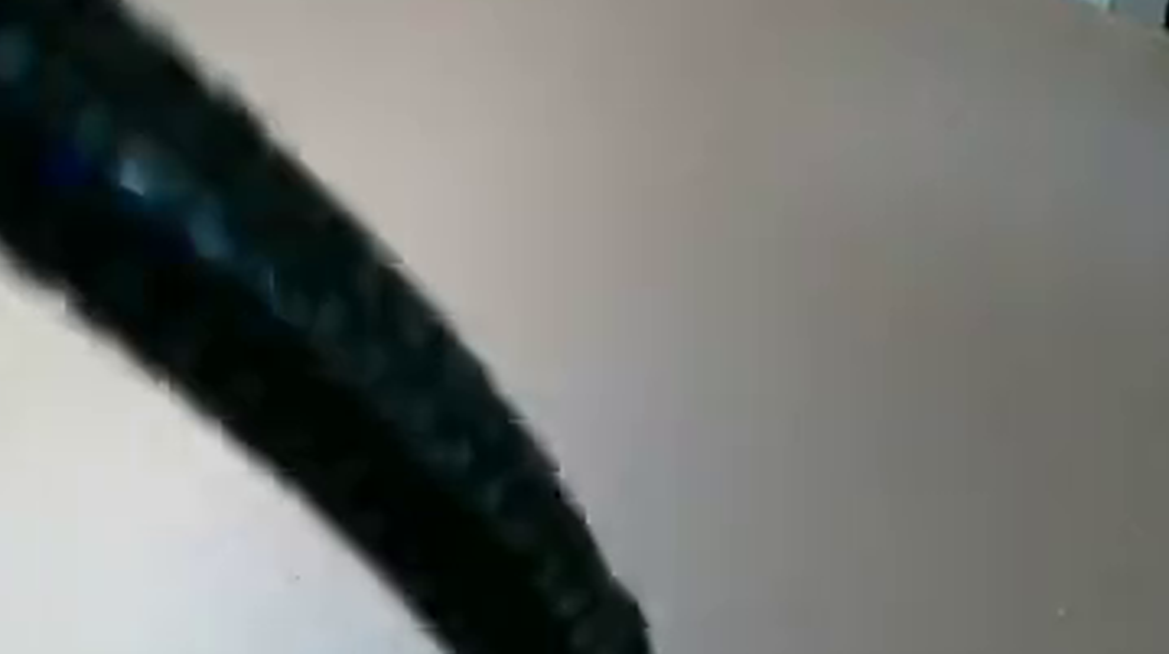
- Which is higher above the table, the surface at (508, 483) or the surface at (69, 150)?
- The surface at (69, 150) is higher.
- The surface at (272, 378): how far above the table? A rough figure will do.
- Its height is 6 in.
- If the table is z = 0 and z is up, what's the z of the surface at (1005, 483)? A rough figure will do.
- It's 0 in up.
